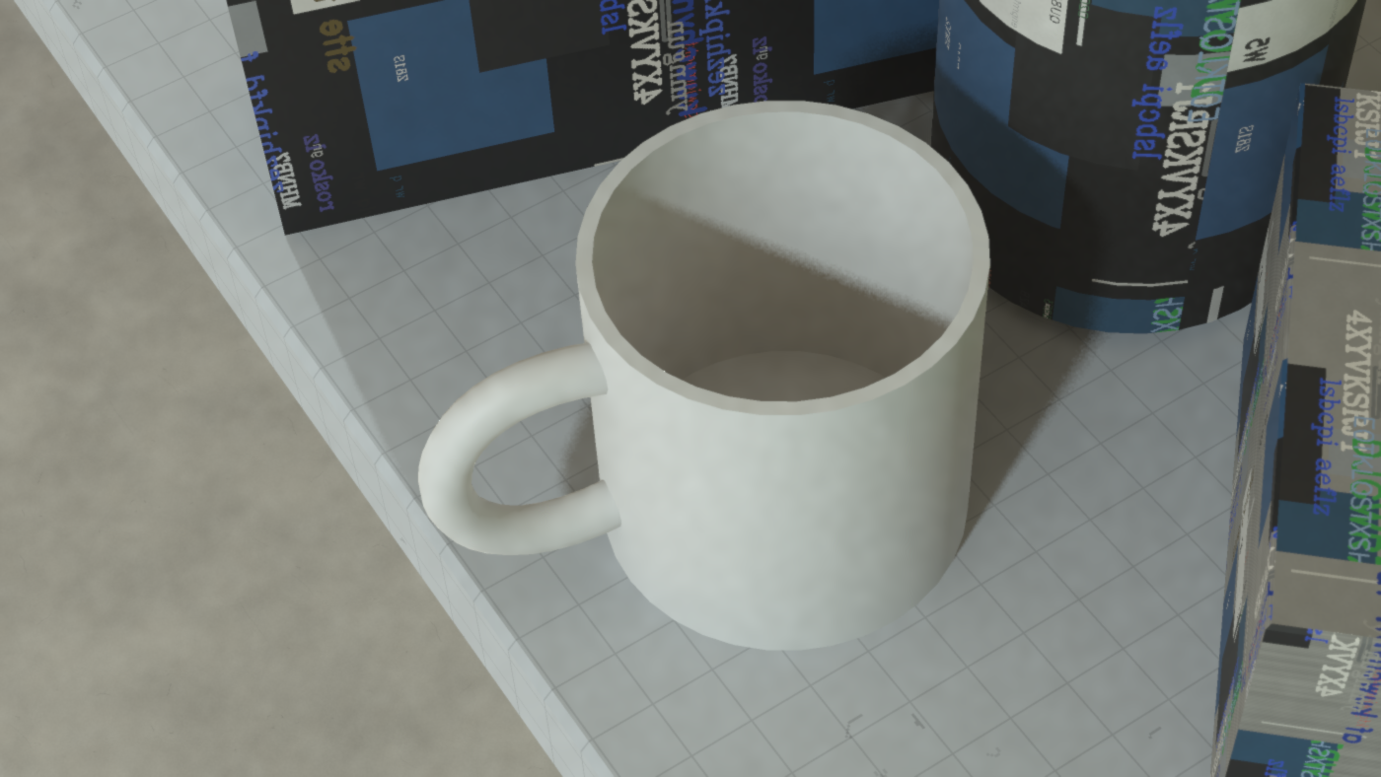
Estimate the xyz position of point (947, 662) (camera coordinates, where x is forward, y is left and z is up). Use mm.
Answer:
(496, -51, -54)

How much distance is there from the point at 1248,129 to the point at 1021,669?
0.375 feet

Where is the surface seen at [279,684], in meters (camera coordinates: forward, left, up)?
(1.258, 0.205, -0.148)

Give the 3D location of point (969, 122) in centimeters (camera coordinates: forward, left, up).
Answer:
(51.7, -5.7, 5.5)

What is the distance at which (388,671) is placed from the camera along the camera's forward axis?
1261 mm

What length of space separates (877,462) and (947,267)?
50 mm

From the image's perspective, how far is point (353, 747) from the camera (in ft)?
4.05

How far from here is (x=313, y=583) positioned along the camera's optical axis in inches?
50.95

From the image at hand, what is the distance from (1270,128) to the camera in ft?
1.62

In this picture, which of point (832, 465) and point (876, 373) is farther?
point (876, 373)

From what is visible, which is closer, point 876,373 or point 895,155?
point 895,155

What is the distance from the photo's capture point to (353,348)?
55.0 cm

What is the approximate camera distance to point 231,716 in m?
1.25

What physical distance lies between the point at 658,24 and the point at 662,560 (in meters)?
0.13

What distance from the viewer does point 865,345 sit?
1.741 feet

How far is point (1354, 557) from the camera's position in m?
0.41

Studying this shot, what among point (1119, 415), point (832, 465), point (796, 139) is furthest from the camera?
point (1119, 415)

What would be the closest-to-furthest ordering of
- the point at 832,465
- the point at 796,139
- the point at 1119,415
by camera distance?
the point at 832,465, the point at 796,139, the point at 1119,415

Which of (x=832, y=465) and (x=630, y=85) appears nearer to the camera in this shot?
(x=832, y=465)

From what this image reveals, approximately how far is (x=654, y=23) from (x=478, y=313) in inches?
2.92

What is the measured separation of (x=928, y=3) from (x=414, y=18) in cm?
11.8

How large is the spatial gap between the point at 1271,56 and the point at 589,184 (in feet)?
0.55

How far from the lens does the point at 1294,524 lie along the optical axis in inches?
16.43
